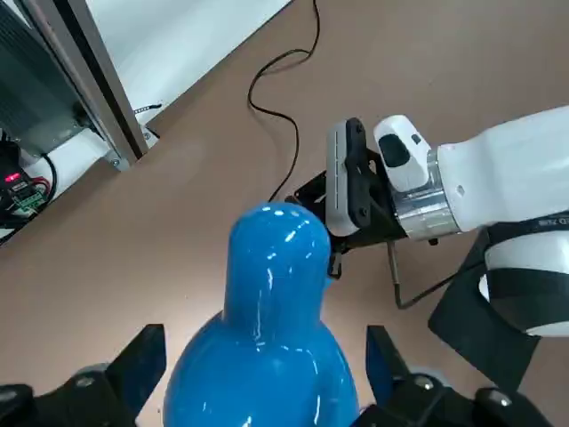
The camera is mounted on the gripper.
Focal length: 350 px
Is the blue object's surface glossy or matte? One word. Glossy
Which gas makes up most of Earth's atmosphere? Nitrogen
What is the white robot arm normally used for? It is normally used to move, grip and handle objects automatically.
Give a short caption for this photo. A shiny blue rounded object sits in front of a gripper, with a white robot arm nearby.
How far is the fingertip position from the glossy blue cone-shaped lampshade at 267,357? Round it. 2 cm
